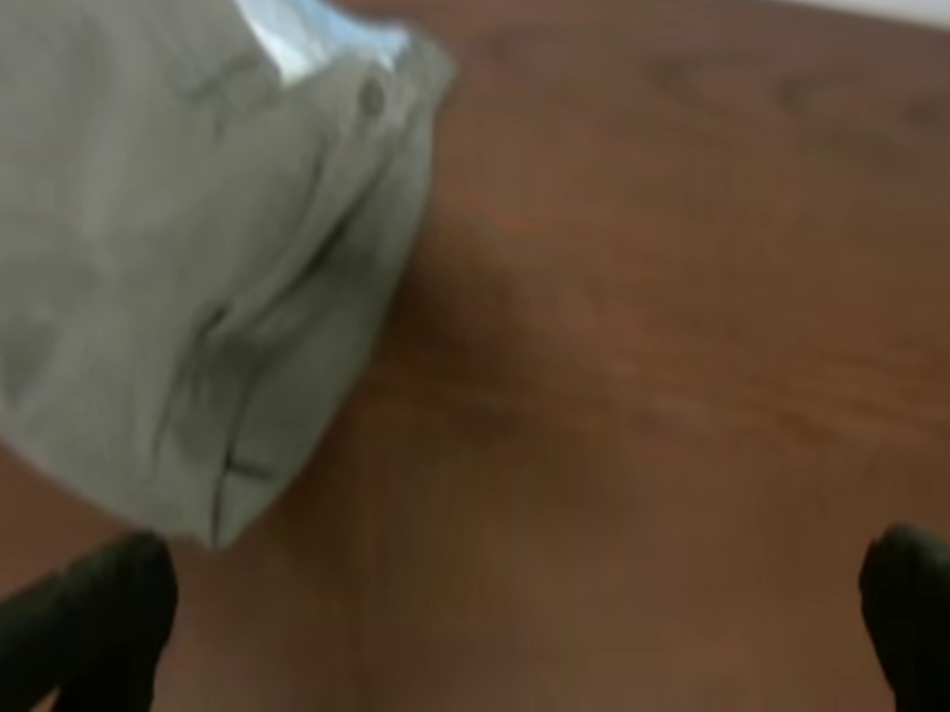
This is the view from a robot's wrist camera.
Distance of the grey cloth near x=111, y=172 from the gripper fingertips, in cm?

31.9

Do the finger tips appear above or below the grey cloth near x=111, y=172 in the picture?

below

